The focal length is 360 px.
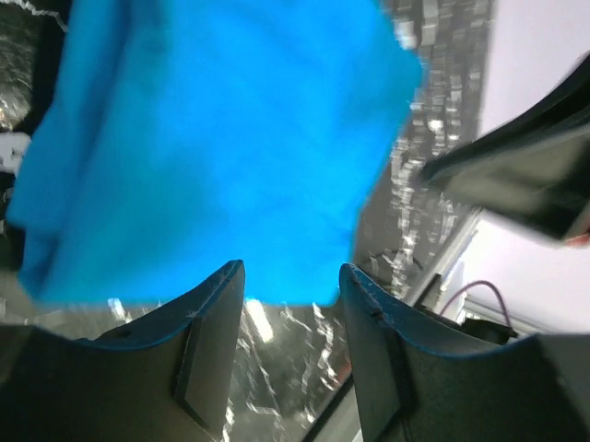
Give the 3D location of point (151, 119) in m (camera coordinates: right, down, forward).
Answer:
(-0.062, -0.045, 0.153)

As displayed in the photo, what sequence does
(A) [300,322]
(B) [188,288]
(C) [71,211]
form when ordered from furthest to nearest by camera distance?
1. (A) [300,322]
2. (B) [188,288]
3. (C) [71,211]

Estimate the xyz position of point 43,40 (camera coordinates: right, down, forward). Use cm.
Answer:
(-9.5, -6.9, 13.4)

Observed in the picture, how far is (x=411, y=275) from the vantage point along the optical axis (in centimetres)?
53.5

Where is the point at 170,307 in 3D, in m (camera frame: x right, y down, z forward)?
(-0.033, 0.022, 0.095)

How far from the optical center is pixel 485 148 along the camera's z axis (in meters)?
0.191

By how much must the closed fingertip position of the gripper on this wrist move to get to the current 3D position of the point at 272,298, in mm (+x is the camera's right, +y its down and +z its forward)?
(-15, 32, 98)

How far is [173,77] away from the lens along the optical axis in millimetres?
152

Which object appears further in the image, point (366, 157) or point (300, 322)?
point (300, 322)

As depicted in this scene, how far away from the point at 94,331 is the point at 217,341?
116 millimetres

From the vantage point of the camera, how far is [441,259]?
0.629 metres

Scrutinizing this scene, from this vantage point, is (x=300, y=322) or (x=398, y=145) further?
(x=398, y=145)

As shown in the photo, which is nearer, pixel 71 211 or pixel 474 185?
pixel 71 211

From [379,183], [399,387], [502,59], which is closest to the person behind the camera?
[399,387]

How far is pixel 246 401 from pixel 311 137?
0.224m

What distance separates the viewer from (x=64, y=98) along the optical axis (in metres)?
0.133

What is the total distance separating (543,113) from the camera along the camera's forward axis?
18.4 centimetres

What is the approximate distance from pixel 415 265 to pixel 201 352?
49.3 centimetres

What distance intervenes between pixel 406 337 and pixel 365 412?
4.3 cm

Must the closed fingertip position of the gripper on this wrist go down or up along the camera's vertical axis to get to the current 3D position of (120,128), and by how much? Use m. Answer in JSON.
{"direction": "up", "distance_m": 0.058}

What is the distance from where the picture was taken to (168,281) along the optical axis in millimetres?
183

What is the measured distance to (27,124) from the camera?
13.7cm

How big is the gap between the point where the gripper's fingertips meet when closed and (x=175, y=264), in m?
0.069

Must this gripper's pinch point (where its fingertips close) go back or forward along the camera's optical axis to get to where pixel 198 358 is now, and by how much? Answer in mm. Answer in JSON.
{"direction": "back", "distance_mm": 65}

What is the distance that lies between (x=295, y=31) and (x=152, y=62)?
0.086 metres

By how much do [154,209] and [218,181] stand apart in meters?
0.040

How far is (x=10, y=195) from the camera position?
139mm
